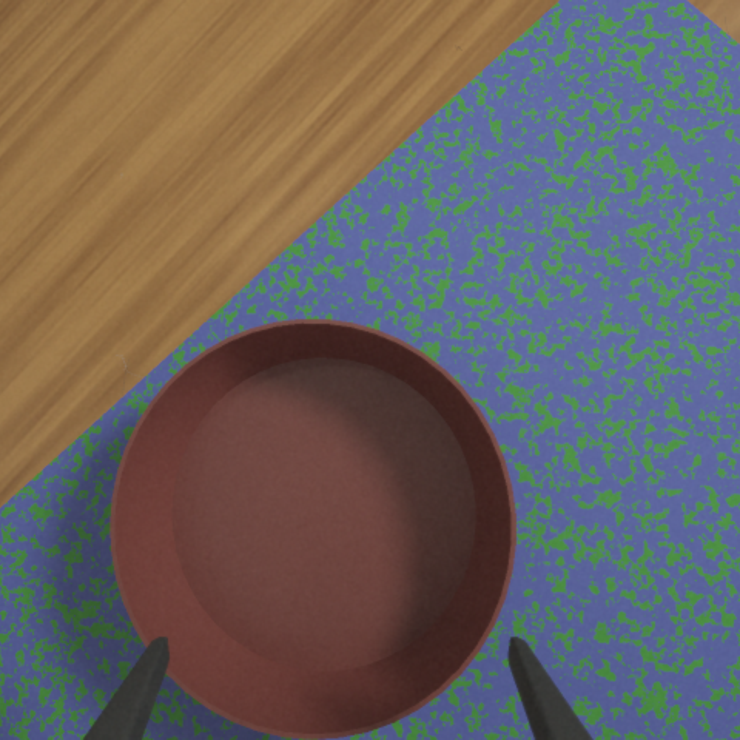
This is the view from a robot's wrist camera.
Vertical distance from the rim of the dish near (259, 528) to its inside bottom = 2.3 centimetres
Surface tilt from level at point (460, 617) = 74°
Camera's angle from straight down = 8°
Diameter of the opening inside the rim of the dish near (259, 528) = 9.4 centimetres
